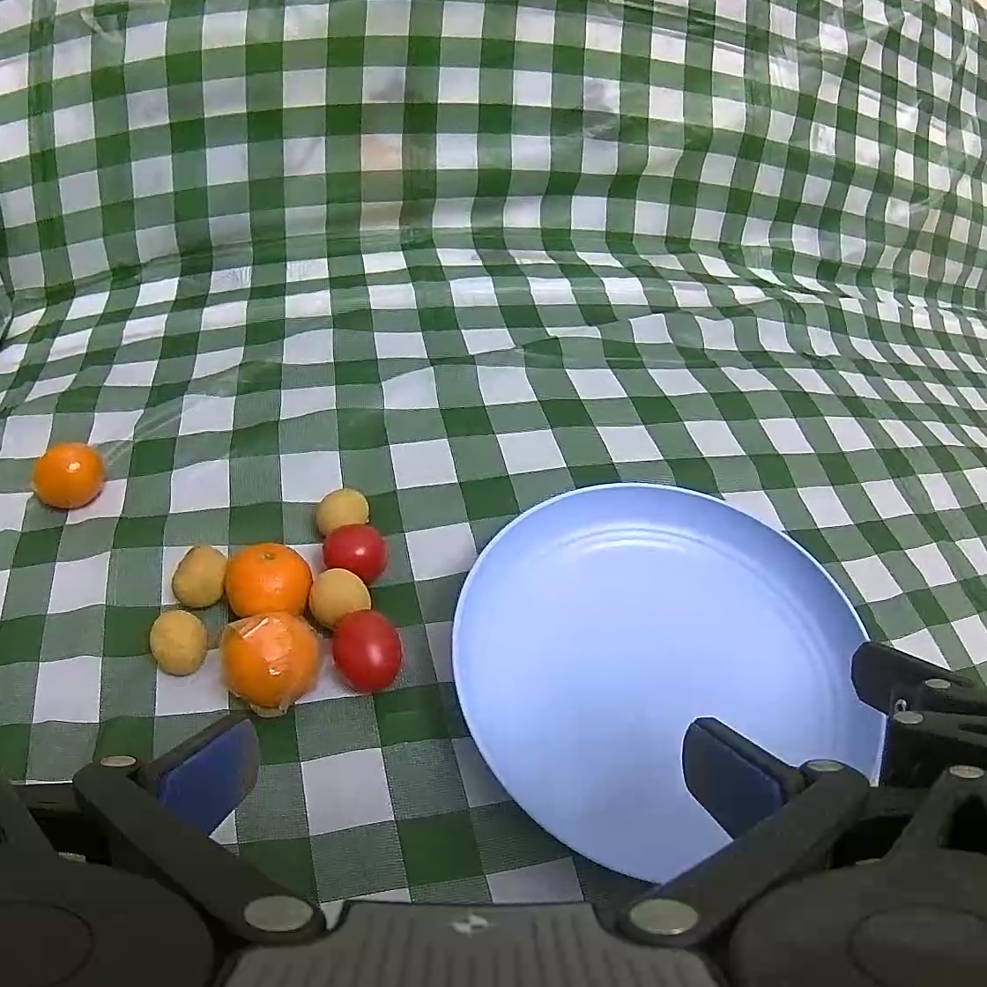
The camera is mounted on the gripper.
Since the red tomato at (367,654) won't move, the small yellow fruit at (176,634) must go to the right in the image to meet it.
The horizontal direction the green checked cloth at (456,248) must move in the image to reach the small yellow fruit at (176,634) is left.
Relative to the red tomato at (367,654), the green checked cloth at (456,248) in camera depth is farther.
